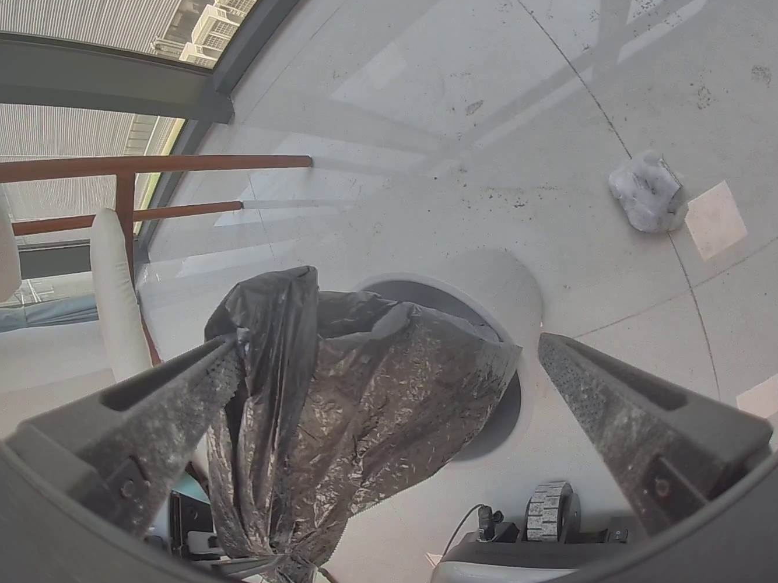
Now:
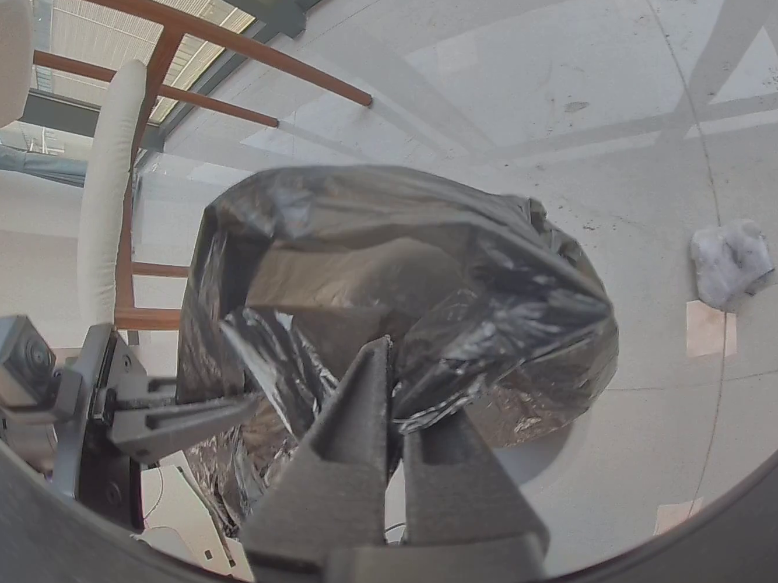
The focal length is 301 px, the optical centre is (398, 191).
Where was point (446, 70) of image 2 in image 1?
[360, 113]
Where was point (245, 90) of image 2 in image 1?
[201, 183]
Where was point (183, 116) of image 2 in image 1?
[155, 224]
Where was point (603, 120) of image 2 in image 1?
[500, 110]
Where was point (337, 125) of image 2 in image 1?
[290, 189]
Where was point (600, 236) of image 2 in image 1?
[531, 207]
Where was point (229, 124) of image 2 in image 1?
[198, 217]
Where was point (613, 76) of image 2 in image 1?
[495, 68]
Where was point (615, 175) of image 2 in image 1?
[525, 152]
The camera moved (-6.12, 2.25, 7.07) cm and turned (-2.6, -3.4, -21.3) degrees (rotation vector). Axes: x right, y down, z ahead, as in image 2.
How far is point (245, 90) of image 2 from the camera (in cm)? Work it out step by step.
In image 1: (201, 183)
Lens distortion: too large to triangulate
Depth ~ 97.2 cm
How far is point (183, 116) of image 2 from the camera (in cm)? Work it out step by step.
In image 1: (155, 224)
Lens distortion: too large to triangulate
Depth ~ 135.1 cm
